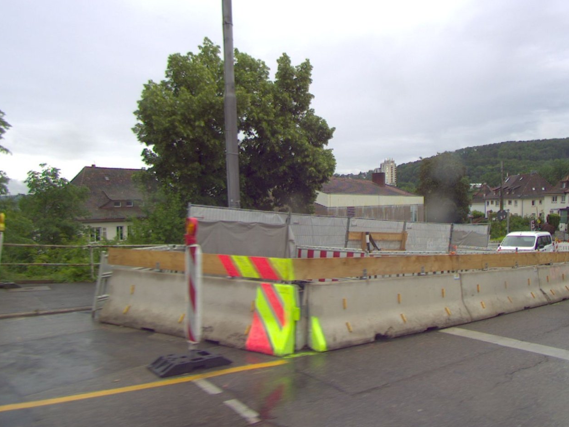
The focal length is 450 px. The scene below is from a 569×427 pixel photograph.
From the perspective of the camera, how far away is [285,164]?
1518 centimetres

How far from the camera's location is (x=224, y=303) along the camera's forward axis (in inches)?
237

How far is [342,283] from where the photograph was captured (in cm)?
617

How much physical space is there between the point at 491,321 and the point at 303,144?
29.8 feet

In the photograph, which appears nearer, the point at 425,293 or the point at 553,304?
the point at 425,293

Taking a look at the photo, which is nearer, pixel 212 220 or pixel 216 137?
pixel 212 220

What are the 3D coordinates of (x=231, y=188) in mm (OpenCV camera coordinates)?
(-1506, -687, 12923)

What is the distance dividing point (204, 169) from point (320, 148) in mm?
5088

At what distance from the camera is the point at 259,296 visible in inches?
225

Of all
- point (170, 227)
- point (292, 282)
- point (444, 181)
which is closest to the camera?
point (292, 282)

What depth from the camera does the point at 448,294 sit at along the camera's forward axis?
7626 millimetres

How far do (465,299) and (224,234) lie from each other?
18.0ft

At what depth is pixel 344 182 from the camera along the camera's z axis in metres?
40.4

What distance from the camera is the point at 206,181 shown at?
1439cm

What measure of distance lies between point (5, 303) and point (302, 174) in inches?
366

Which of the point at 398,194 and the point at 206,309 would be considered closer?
the point at 206,309

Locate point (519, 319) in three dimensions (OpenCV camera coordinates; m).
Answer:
(4.59, 1.98, 8.55)

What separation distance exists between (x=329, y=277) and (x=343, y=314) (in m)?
0.52

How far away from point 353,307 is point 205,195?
9607mm

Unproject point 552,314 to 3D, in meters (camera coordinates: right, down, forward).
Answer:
(5.56, 1.99, 9.08)

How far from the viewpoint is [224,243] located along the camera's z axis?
10.7 m

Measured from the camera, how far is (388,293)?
6660 mm

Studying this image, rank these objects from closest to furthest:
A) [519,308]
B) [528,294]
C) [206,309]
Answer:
[206,309] → [519,308] → [528,294]
